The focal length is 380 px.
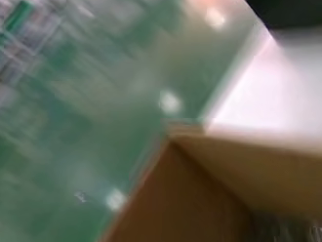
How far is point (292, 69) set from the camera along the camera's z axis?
0.51 metres

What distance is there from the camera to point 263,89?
0.52m

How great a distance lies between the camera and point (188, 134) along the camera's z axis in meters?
0.28

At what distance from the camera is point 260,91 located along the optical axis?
0.52 m

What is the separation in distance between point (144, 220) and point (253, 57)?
36.2 cm

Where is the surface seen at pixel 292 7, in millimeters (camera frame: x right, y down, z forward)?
(157, -136, 495)

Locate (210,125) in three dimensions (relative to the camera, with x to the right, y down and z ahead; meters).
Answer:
(0.068, 0.007, 0.545)

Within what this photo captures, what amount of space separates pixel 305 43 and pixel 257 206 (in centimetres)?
26.7

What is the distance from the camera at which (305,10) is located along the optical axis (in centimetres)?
48.7

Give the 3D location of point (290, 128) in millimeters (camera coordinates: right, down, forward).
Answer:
(145, 9, 448)

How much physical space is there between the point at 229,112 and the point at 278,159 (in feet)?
1.00

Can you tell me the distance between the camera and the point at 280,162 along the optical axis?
23.5 cm

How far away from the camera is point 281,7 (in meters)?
0.51

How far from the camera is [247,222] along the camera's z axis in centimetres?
36.7

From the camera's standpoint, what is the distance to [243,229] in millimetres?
365
